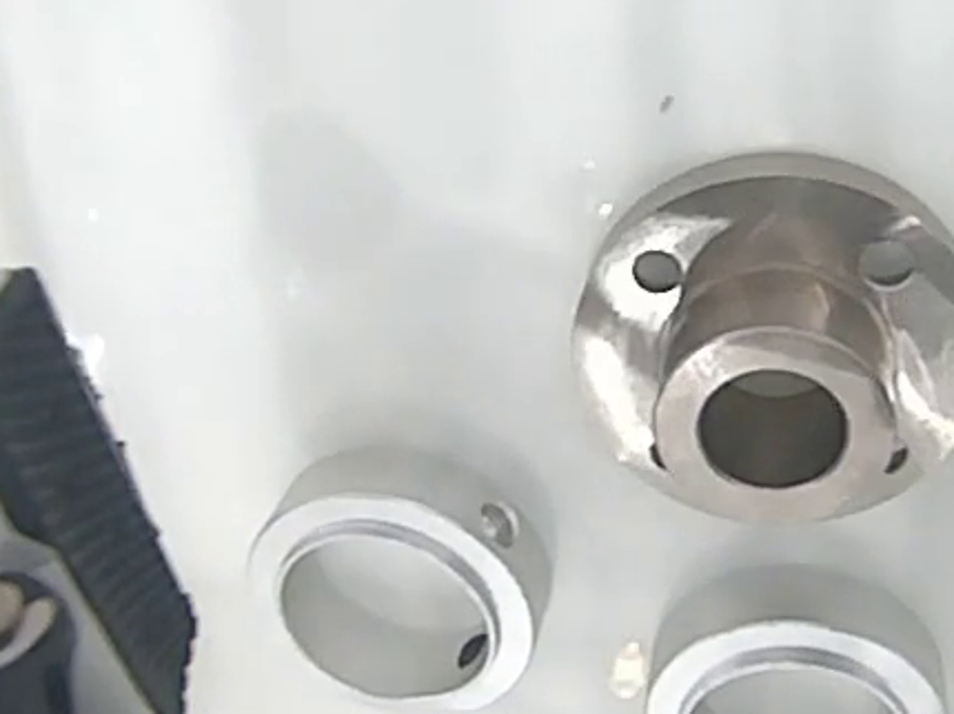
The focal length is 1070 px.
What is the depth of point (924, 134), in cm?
13.6
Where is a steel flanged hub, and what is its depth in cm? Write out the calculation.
Position in the image: (779, 384)
Edge pixels: (779, 154), (779, 522)
Span in pixels = 522 - 154 = 368 px
True span: about 4.7 cm
Depth = focal length * true span / span in pixels = 1070 * 4.7 / 368 = 13.7 cm
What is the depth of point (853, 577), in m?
0.17
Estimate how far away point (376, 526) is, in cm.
16.7
